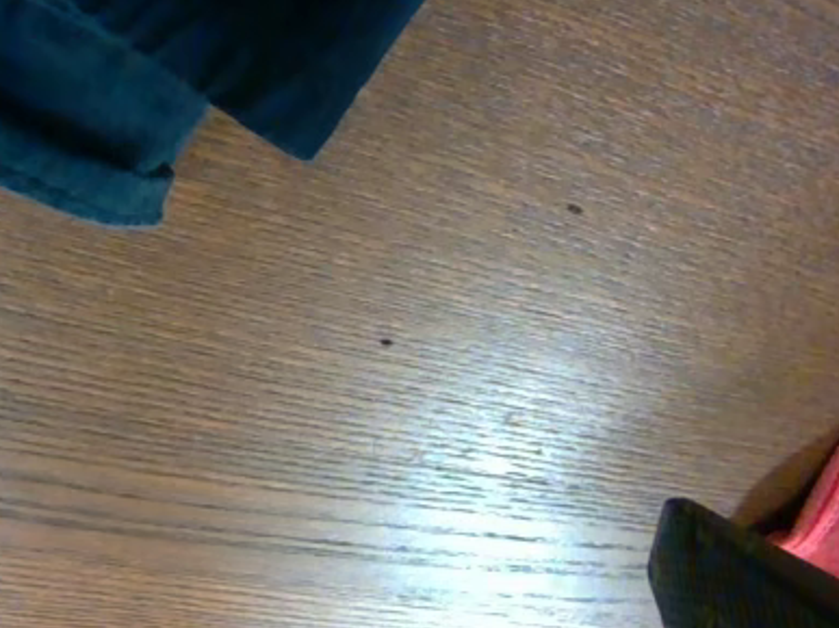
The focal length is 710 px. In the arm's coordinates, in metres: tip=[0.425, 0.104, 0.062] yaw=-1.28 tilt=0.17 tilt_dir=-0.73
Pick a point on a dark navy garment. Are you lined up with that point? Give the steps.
Dark navy garment: pixel (18, 37)
Where the gripper would land: (269, 327)
Offset right in the picture ≈ -0.038 m
Offset up in the picture ≈ 0.064 m
Picture right, in the arm's axes = (cos(yaw), sin(yaw)) = (cos(-1.28), sin(-1.28)) = (0.287, -0.958)
Picture up, in the arm's axes = (-sin(yaw), cos(yaw)) = (0.958, 0.287)
Move = offset right × picture right + offset up × picture up = -0.038 × (0.287, -0.958) + 0.064 × (0.958, 0.287) = (0.050, 0.055) m
Goal = tip + move = (0.425, 0.104) + (0.050, 0.055) = (0.475, 0.159) m
Distance to move = √(0.050² + 0.055²) = 0.074 m
Lined up (within 0.02 m)? 0.074 ≥ 0.02, so no
